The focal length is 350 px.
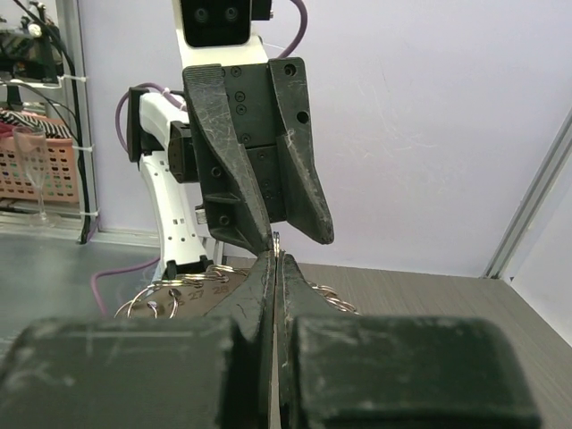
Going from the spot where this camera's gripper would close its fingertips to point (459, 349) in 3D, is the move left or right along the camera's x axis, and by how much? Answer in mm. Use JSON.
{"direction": "right", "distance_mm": 19}

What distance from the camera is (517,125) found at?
756mm

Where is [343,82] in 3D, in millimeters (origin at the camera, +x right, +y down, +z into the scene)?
(124, -269, 693)

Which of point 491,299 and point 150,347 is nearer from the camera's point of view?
point 150,347

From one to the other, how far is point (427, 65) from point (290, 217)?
0.625 m

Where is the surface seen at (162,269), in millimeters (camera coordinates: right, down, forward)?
(-166, 71, 489)

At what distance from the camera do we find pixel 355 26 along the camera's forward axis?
647mm

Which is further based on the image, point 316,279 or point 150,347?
point 316,279

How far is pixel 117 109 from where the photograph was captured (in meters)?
0.663

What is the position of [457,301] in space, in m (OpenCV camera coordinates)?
(0.391, 0.185, 0.775)

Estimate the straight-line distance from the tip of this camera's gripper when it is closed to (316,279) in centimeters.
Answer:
63.5

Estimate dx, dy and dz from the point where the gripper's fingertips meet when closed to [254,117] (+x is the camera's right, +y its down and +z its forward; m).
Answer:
(-0.014, -0.080, 0.065)

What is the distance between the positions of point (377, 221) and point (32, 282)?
28.38 inches

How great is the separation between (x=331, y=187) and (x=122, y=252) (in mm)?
473

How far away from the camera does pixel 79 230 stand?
77.3 centimetres

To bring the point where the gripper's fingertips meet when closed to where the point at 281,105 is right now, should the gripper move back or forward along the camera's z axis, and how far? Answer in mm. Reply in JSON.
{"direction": "forward", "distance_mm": 50}

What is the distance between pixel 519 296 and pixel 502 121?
16.36 inches

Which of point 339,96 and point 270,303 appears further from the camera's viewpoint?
point 339,96

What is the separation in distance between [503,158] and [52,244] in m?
1.001

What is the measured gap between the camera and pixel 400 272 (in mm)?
844

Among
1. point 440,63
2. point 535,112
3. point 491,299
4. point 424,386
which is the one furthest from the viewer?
point 491,299

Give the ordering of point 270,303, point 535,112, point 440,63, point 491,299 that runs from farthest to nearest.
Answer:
point 491,299 > point 535,112 > point 440,63 > point 270,303

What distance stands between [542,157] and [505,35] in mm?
300

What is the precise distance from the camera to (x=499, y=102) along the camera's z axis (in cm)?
72.9

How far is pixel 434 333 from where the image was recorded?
3.4 cm

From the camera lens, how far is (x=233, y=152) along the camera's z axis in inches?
7.25

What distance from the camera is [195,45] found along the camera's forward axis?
0.699ft
